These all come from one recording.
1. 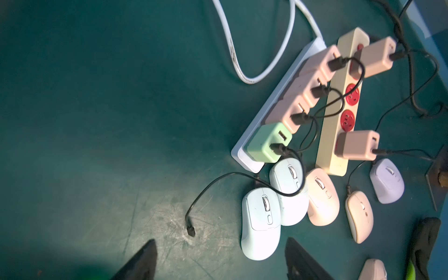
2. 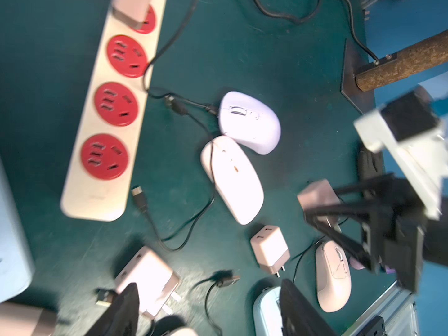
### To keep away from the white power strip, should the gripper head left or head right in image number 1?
left

